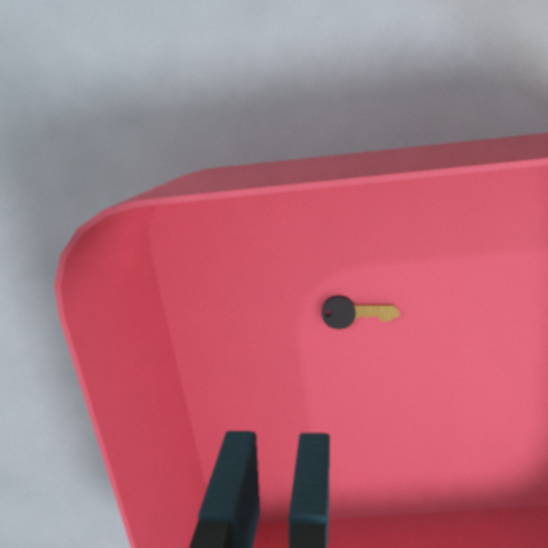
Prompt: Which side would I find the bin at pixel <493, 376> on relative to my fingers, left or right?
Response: That's right.

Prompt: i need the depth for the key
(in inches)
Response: The depth is 10.6 inches.

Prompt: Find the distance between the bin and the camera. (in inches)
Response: 11.2 inches or so.

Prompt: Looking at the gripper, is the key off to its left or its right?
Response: Easy: right.

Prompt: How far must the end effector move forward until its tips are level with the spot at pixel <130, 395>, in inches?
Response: Roughly 4.0 inches.

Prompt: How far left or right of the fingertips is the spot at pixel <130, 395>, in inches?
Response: Approximately 3.2 inches left.

